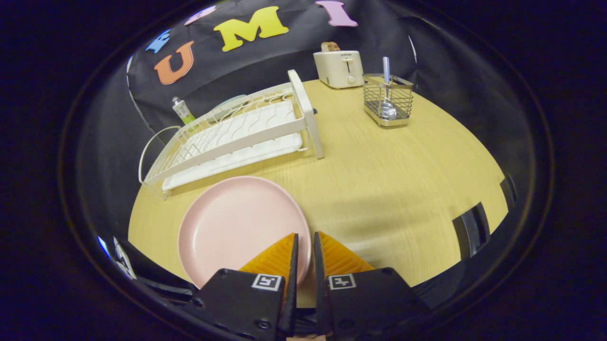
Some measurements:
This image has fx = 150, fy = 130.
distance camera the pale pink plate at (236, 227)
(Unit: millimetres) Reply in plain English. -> It's roughly 178 mm from the lens.
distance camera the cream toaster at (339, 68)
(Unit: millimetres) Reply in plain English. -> It's roughly 350 mm from the lens.
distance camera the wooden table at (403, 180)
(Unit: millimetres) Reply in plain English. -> It's roughly 177 mm from the lens.
